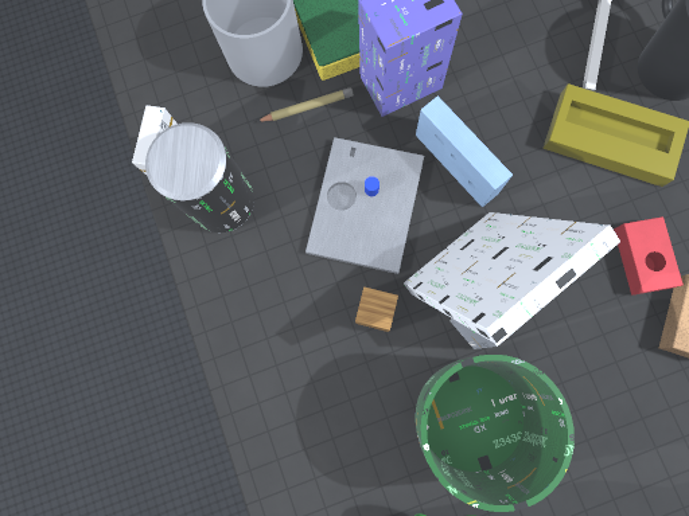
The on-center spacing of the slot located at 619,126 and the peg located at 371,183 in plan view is 247 millimetres.
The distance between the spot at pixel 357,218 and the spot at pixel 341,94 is 132 millimetres.
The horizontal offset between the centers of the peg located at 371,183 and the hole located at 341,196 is 31 millimetres.
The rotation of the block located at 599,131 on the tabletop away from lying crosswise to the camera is 20 degrees.
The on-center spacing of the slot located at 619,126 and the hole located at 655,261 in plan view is 135 millimetres.
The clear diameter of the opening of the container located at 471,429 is 103 millimetres.
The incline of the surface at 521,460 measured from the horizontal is 86 degrees.
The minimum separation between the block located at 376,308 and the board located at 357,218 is 24 millimetres.
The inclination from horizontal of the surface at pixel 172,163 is 0 degrees.
